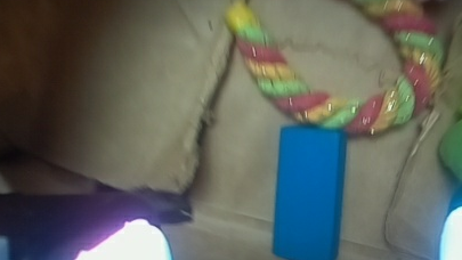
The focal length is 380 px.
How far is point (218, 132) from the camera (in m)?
0.192
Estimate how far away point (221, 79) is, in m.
0.192
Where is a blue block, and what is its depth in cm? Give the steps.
Position in the image: (310, 180)
Endpoints: (276, 194), (342, 199)
Size in the image = sqrt((342 - 276)^2 + (199 - 194)^2) = 66 px
Physical size: about 3.1 cm
Depth = focal length * physical size / size in the image = 380 * 3.1 / 66 = 17.8 cm
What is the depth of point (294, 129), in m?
0.178
